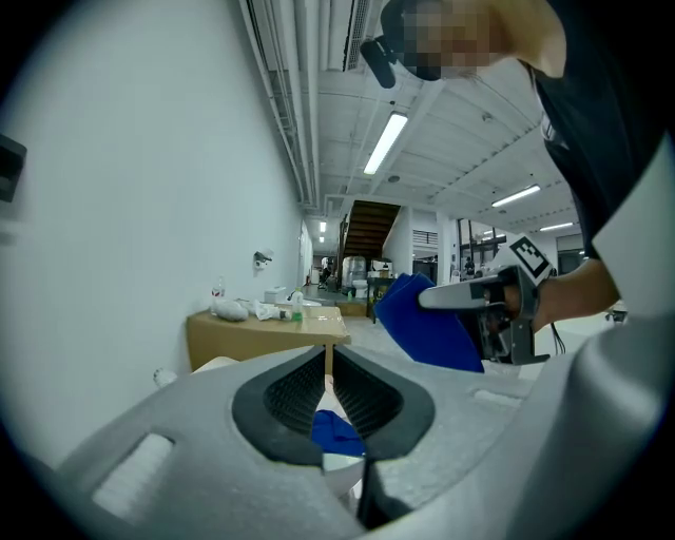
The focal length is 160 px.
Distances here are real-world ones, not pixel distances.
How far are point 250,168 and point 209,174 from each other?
1.935 ft

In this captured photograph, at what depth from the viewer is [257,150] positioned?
127.2 centimetres

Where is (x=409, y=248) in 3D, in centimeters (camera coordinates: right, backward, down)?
(186.7, -360.7, -44.7)

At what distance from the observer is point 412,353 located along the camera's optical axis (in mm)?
177

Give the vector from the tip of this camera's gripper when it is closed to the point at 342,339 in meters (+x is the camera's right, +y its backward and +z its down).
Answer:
(0.035, -0.549, 0.263)

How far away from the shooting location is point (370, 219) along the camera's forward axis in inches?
168.37

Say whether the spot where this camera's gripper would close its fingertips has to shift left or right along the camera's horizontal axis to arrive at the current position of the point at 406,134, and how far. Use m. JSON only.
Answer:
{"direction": "right", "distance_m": 0.950}

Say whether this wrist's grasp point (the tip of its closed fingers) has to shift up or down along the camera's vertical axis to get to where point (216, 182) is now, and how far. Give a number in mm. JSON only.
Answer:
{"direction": "up", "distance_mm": 582}

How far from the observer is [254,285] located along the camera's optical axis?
5.034ft

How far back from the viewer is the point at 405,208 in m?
3.793

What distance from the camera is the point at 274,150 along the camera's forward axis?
170.7 centimetres

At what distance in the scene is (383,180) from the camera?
304.3cm

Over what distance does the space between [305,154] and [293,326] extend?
224.6 cm

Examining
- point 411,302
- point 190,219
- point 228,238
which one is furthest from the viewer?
point 228,238

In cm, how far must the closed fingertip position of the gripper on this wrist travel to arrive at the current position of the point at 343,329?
68.1

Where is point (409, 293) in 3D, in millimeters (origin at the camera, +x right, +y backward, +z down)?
(94, -181, 33)

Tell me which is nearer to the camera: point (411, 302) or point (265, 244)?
point (411, 302)

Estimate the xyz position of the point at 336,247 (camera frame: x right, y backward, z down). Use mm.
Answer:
(138, -4746, -589)

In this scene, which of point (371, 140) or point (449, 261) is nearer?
point (371, 140)

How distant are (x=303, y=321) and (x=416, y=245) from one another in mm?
4006

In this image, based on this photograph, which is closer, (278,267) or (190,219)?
(190,219)

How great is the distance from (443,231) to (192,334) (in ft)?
15.402

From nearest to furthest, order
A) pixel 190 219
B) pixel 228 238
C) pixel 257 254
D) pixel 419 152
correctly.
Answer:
1. pixel 190 219
2. pixel 228 238
3. pixel 257 254
4. pixel 419 152

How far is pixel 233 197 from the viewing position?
103.1 cm

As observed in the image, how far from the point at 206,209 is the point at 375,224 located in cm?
417.6

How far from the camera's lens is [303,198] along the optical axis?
3.430 meters

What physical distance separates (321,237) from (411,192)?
2755mm
